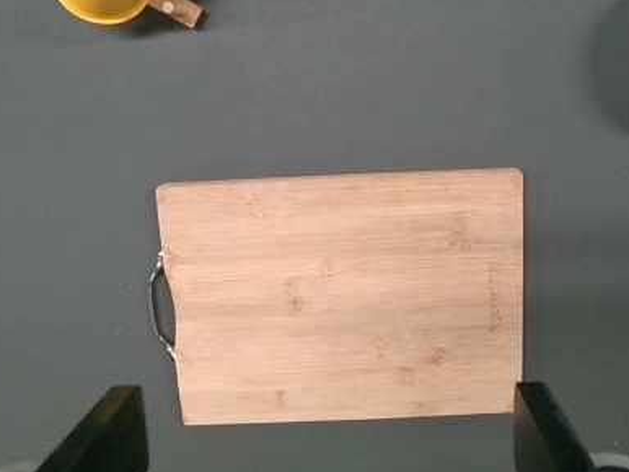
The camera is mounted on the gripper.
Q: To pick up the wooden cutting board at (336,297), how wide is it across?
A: around 32.5 cm
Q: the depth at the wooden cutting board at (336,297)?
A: around 58.8 cm
